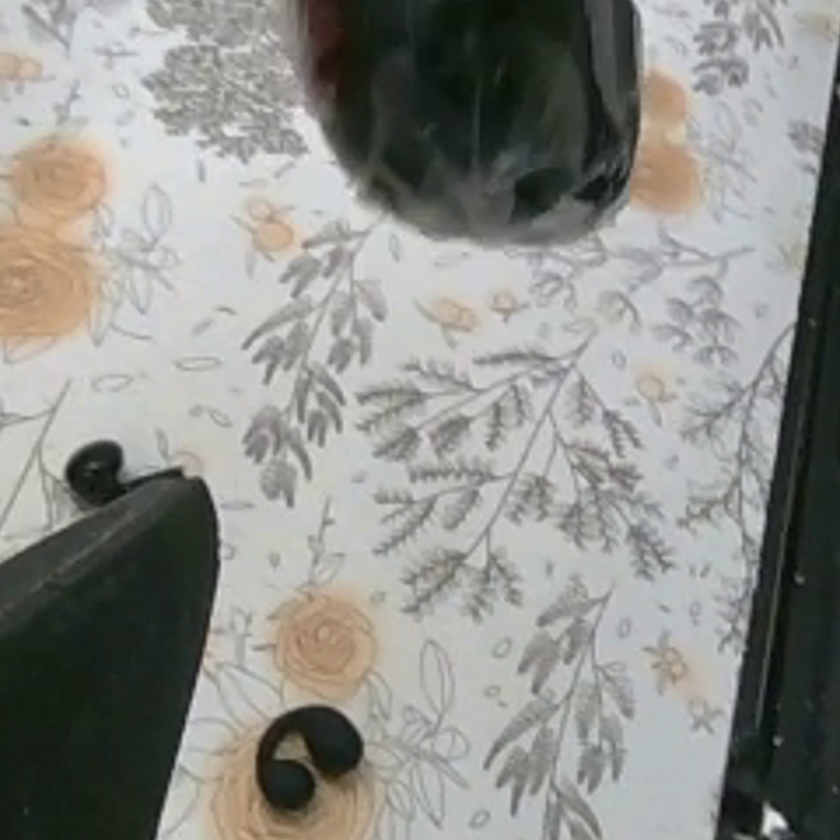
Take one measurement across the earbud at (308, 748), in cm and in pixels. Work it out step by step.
Real span ~ 2.6 cm
Edges: (259, 787), (347, 718)
Apparent span = sqrt((347 - 259)**2 + (787 - 718)**2) = 112 px
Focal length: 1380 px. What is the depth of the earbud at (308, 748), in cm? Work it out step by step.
Distance from the camera = focal length * real span / apparent span = 1380 * 2.6 / 112 = 32.0 cm
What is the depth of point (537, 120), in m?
0.11
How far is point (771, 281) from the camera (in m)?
0.49
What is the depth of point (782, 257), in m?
0.50
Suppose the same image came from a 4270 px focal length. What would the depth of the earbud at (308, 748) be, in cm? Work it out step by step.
Distance from the camera = focal length * real span / apparent span = 4270 * 2.6 / 112 = 99.1 cm
